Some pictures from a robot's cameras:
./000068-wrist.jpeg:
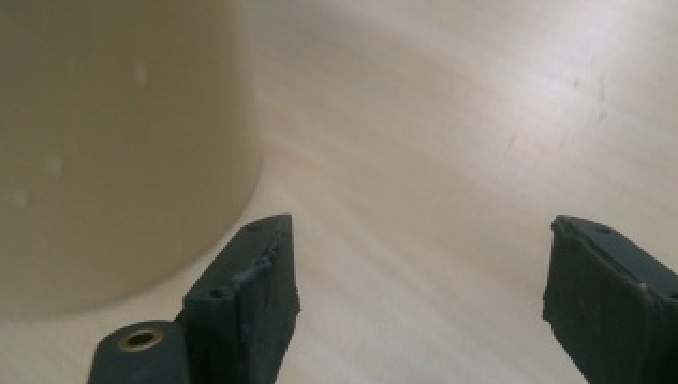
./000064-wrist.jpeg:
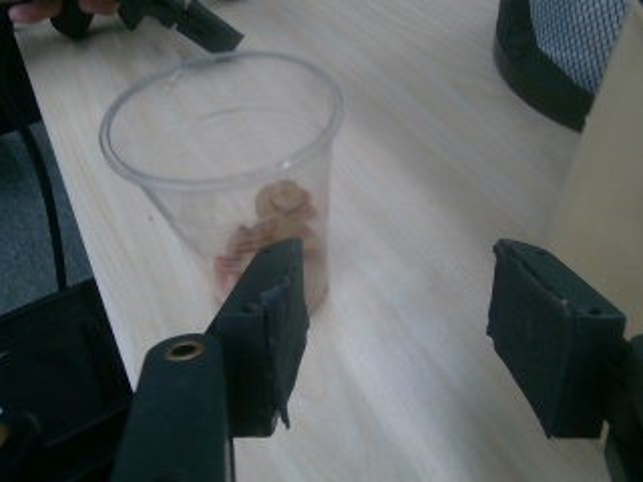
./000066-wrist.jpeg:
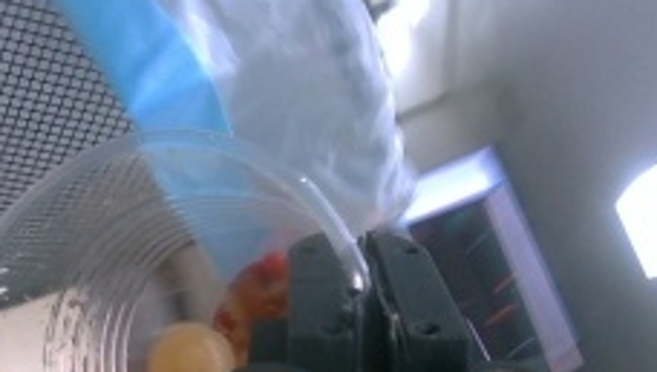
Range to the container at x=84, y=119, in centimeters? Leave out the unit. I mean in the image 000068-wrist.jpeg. 12.4
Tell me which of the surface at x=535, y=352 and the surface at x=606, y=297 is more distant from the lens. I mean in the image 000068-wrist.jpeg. surface at x=535, y=352
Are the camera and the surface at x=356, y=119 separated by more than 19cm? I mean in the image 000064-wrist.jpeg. Yes
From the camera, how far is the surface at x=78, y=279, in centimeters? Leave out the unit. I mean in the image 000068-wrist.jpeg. 15.4
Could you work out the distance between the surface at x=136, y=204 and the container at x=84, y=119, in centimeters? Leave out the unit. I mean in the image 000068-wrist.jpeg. 3.2
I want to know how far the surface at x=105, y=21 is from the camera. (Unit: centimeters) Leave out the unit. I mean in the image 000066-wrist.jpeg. 13.6
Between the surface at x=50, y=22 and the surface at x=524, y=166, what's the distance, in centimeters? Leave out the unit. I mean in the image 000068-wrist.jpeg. 17.5
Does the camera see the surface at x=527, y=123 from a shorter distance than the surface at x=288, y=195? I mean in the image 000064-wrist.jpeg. No
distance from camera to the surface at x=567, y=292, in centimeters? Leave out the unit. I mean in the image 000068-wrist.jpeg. 8.6
